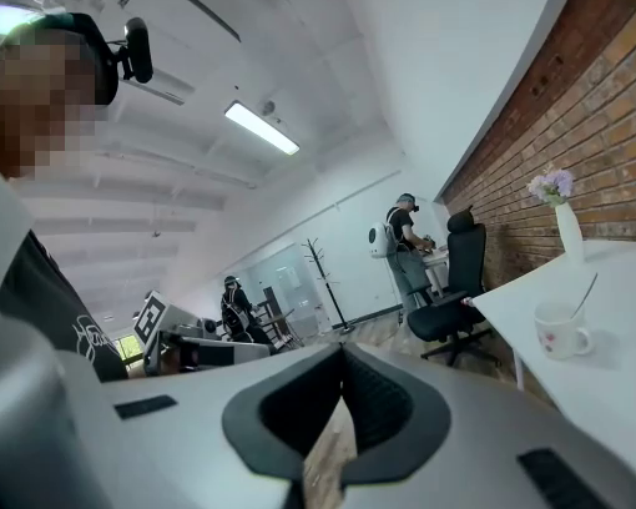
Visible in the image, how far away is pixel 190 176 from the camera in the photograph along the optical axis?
3022 mm

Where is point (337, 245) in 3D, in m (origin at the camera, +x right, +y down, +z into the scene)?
(0.339, -0.165, 3.316)

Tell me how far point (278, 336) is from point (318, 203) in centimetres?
268.4

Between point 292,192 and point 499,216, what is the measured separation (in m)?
3.28

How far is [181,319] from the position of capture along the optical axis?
0.20m

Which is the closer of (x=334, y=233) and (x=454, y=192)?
(x=454, y=192)

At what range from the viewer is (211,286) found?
4.73m

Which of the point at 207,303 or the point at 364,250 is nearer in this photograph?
the point at 364,250

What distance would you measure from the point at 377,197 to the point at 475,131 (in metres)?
2.29

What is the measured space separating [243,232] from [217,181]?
122.0 cm

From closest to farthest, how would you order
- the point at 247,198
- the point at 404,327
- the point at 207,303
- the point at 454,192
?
the point at 454,192
the point at 404,327
the point at 247,198
the point at 207,303

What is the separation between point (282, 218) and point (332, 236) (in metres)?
1.10

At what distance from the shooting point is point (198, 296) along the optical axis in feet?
16.36

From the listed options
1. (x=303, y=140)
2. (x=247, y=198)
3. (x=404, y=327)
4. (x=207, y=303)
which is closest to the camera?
(x=404, y=327)

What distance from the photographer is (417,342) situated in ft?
5.90

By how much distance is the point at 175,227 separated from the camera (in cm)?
401.6

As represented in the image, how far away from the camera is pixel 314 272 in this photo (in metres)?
3.54

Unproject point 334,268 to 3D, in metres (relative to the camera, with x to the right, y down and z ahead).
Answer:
(0.299, 0.259, 3.372)

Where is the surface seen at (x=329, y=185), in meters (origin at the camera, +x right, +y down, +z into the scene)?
(0.196, -1.242, 3.264)

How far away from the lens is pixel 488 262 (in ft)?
5.08

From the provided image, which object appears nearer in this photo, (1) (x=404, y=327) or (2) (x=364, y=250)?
(1) (x=404, y=327)

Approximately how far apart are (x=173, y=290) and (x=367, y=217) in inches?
239.74

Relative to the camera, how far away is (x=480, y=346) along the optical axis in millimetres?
1070
